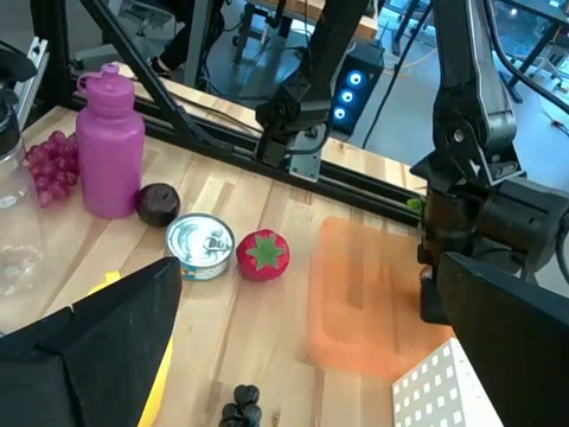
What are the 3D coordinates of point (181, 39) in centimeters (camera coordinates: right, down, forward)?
(-51.4, -87.1, 191.5)

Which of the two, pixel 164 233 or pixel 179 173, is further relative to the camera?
pixel 179 173

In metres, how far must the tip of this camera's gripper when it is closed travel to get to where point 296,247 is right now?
0.45

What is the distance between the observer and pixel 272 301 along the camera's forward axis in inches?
19.10

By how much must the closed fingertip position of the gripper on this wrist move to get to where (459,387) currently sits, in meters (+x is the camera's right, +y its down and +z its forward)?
(0.143, 0.134, 0.226)

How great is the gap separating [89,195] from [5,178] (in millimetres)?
177

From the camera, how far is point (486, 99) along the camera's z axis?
0.35 m

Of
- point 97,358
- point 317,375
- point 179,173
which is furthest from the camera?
point 179,173

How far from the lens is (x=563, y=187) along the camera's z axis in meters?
2.88

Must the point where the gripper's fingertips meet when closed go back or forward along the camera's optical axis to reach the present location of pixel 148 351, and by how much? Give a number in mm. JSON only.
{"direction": "back", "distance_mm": 23}

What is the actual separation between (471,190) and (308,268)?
0.24 meters

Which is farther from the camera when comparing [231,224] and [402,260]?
[402,260]

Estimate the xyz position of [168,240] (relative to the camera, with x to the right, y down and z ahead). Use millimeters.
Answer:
(-140, 32, 465)

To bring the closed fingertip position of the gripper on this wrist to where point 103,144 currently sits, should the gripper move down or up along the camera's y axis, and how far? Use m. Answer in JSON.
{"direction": "up", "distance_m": 0.094}

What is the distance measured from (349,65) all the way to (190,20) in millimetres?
919

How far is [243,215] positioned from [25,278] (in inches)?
11.09

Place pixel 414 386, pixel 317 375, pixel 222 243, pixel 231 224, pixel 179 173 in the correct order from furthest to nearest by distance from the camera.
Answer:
pixel 179 173, pixel 231 224, pixel 222 243, pixel 317 375, pixel 414 386

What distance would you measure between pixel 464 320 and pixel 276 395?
0.36 metres

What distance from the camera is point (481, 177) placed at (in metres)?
0.36

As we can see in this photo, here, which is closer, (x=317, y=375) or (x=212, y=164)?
(x=317, y=375)

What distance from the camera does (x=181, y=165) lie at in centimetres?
61.0

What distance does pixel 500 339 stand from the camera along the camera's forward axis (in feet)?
0.27

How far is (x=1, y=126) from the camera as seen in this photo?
10.95 inches

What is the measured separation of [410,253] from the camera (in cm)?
62.0

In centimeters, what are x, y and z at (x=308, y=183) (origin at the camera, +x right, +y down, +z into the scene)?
(4.0, -5.1, 64.8)

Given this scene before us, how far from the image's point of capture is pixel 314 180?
64.3 centimetres

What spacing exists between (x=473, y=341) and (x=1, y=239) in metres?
0.38
